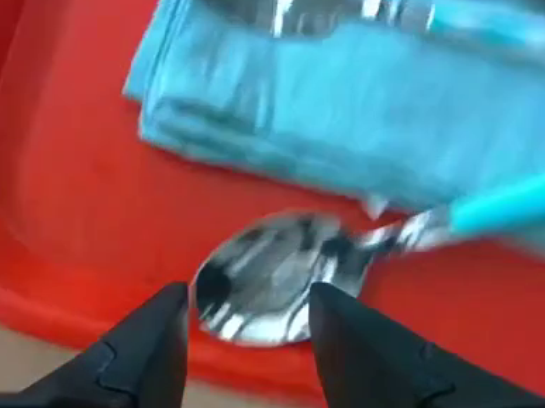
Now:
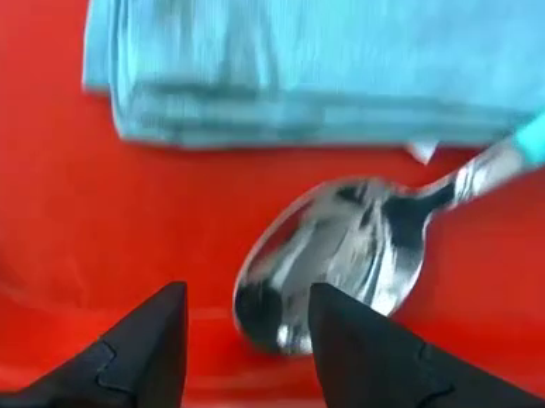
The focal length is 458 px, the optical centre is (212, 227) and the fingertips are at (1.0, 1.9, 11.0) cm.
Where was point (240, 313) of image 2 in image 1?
[198, 294]
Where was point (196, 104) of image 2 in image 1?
[205, 126]
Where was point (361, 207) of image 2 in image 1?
[312, 235]
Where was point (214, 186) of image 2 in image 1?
[203, 192]
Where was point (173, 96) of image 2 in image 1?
[190, 115]
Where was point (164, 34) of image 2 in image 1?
[192, 69]
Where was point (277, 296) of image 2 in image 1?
[229, 282]
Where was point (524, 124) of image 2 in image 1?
[461, 201]
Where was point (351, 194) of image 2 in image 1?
[306, 223]
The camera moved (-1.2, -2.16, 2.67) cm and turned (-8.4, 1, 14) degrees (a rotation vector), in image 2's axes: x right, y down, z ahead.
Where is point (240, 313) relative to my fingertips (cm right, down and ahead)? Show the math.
Same point in image 1: (198, 294)
Lens distortion: small
Corrected for the turn = (198, 294) rotated by (8.4, -1, -14) degrees = (199, 229)
Parallax in y = 229 - 313 = -84 px
Pixels from centre = 229 - 227 = 2 px
Depth = (focal length * move down - pixels from centre * move ahead) / parallax = (458 * (-2.16) - 2 * 2.67) / (-84) = (-989.28 - 5.34) / (-84) = -994.62 / (-84) = 11.8 cm
Right of the camera = (x - centre x) * depth / focal length = (240 - 212) * 11.8 / 458 = 0.7 cm
Down from the camera = (y - centre y) * depth / focal length = (313 - 227) * 11.8 / 458 = 2.2 cm
From the fingertips = (right, down, depth) - fingertips = (0.7, 2.2, 11.8) - (1.0, 1.9, 11.0) = (-0.3, 0.3, 0.8) cm
Would the fingertips close on that exact spot? maybe
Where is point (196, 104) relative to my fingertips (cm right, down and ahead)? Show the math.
Same point in image 1: (205, 126)
Lens distortion: small
Corrected for the turn = (205, 126) rotated by (8.4, -1, -14) degrees = (163, 59)
Parallax in y = 59 - 104 = -45 px
Pixels from centre = 59 - 227 = -168 px
Depth = (focal length * move down - pixels from centre * move ahead) / parallax = (458 * (-2.16) - (-168) * 2.67) / (-45) = (-989.28 - (-448.56)) / (-45) = -540.72 / (-45) = 12.0 cm
Right of the camera = (x - centre x) * depth / focal length = (196 - 212) * 12.0 / 458 = -0.4 cm
Down from the camera = (y - centre y) * depth / focal length = (104 - 227) * 12.0 / 458 = -3.2 cm
From the fingertips = (right, down, depth) - fingertips = (-0.4, -3.2, 12.0) - (1.0, 1.9, 11.0) = (-1.4, -5.1, 1.0) cm
Would the fingertips close on that exact spot? no
